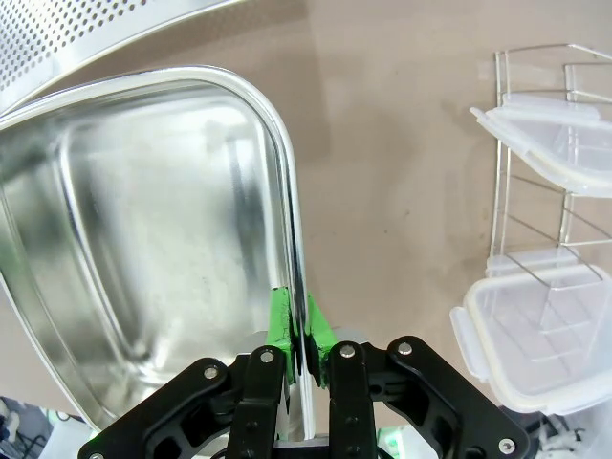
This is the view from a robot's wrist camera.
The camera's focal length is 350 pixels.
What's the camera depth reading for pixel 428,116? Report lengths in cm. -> 28.0 centimetres
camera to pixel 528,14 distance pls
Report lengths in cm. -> 24.9 centimetres
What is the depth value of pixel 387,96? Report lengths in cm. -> 27.6 centimetres
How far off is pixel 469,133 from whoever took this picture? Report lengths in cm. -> 28.4 centimetres
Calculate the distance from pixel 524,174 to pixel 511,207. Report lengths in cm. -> 3.6 centimetres
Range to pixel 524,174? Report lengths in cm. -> 29.2 centimetres
